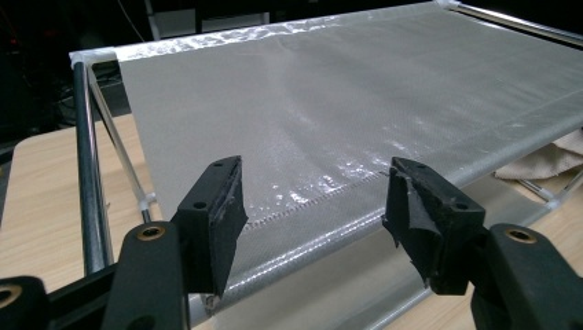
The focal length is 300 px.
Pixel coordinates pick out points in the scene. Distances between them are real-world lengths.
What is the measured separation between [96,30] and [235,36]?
7.046ft

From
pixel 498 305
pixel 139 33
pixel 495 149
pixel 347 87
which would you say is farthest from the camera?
pixel 139 33

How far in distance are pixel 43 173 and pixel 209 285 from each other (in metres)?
0.474

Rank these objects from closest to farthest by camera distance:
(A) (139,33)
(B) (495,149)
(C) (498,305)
1. (C) (498,305)
2. (B) (495,149)
3. (A) (139,33)

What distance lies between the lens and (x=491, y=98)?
0.751 ft

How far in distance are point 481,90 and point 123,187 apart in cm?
42.2

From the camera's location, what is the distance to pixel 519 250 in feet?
0.199

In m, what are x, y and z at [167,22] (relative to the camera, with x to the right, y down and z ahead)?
(-0.768, -0.881, 1.832)

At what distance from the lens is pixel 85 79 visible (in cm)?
22.8

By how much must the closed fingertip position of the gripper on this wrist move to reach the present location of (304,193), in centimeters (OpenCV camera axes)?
(-0.4, 1.1, 3.1)

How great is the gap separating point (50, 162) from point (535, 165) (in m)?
0.700

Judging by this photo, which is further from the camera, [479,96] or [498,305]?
[479,96]

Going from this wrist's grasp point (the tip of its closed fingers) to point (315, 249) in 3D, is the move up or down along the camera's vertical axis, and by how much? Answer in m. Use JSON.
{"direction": "down", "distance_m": 0.030}

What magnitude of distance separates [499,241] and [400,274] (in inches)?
10.97

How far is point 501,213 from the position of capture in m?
0.377

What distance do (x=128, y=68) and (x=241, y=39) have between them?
0.370 feet

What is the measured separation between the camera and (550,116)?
0.667ft

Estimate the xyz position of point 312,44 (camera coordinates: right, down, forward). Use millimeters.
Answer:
(22, -123, 304)

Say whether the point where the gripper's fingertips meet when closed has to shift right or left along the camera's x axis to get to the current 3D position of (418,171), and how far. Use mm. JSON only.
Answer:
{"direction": "right", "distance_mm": 29}

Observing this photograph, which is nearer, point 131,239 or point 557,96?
point 131,239

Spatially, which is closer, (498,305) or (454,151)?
(498,305)

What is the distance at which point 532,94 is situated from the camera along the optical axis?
234mm

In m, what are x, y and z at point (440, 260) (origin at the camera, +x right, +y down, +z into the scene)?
(0.037, 0.024, 0.074)

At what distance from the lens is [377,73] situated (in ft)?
0.846

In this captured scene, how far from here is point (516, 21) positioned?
36.4cm

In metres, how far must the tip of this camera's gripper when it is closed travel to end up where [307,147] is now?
0.069

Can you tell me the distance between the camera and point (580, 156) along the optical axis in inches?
16.47
